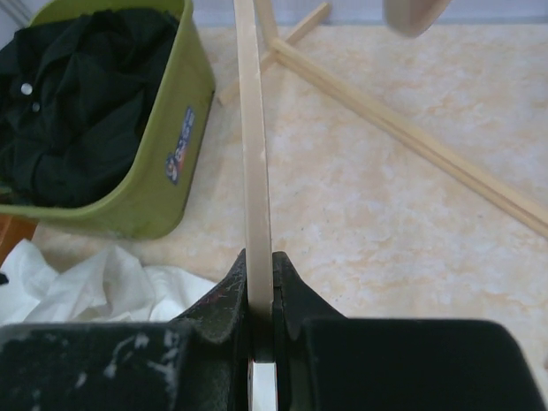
[INFO] the spot at (163, 368) observed depth: 0.03 metres
[INFO] lens-to-spot at (102, 136) distance: 0.44 metres
[INFO] distance camera to the spot at (82, 251): 0.56 metres
[INFO] the spot at (293, 107) z distance from camera: 0.58 metres
[INFO] the spot at (537, 154) distance from viewpoint: 0.47 metres
